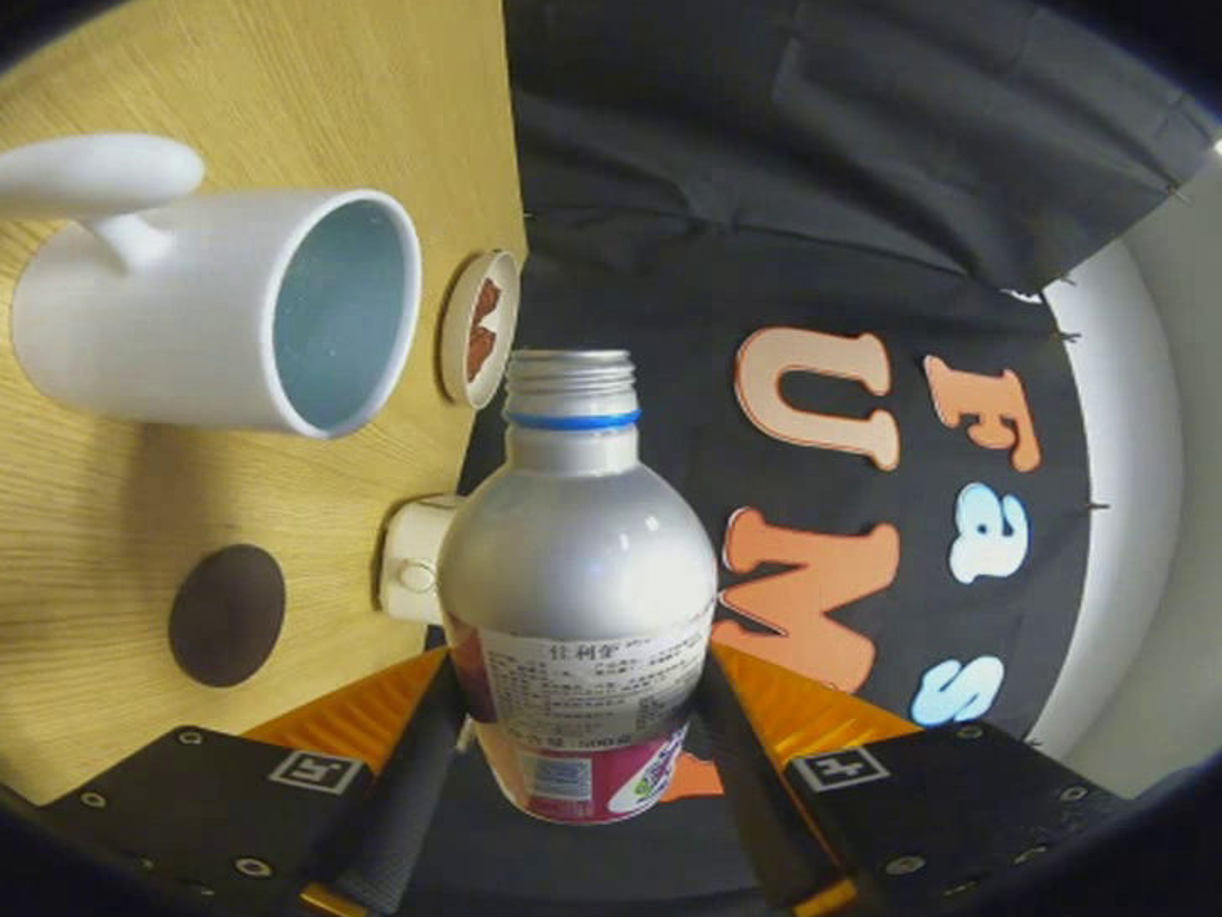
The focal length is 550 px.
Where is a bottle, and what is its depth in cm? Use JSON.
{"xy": [576, 556], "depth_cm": 10.4}
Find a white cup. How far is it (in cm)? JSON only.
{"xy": [262, 262], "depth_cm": 8.3}
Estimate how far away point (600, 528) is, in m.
0.11
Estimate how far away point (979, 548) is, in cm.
80.0
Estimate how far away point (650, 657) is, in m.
0.11
